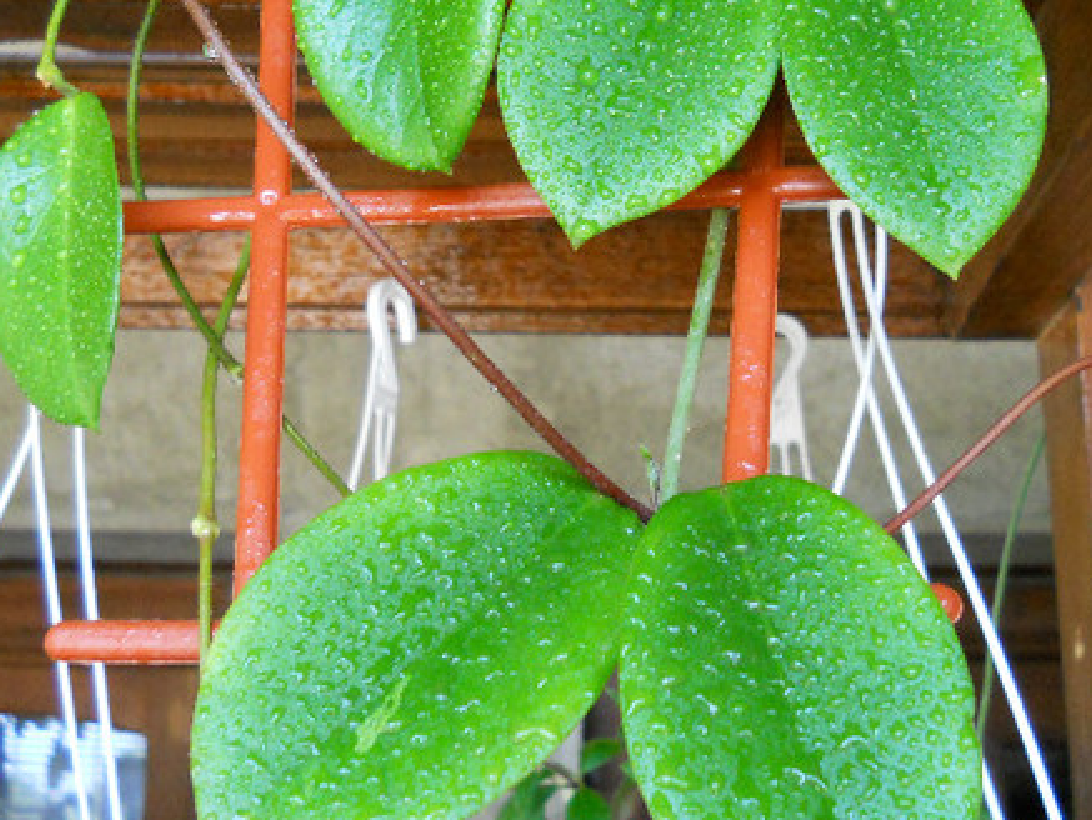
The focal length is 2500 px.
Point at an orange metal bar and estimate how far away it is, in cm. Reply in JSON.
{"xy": [456, 201], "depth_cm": 59.6}
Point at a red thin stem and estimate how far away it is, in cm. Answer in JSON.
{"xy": [333, 193], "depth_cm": 56.8}
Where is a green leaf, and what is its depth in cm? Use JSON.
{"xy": [408, 658], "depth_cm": 51.8}
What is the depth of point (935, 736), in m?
0.498
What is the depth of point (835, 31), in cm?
56.9
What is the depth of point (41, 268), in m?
0.586
